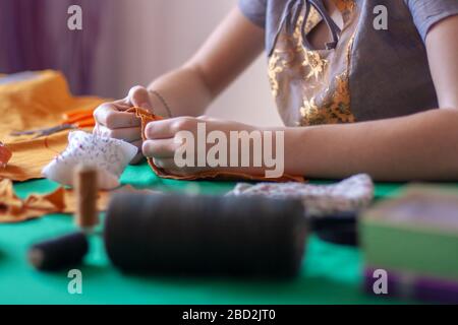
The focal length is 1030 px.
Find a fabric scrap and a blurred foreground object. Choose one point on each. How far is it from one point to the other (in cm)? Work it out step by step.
Fabric scrap: at (203, 175), depth ≈ 86.4 cm
Blurred foreground object: at (206, 235), depth ≈ 63.8 cm
Difference in the image plane ≈ 3.5 cm
Depth difference = 86.4 − 63.8 = 22.6 cm
Straight-line distance = √(difference in the image plane² + depth difference²) = √(3.5² + 22.6²) = 22.9 cm
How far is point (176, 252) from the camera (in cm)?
64.4
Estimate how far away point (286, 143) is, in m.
0.85
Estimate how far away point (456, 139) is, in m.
0.85
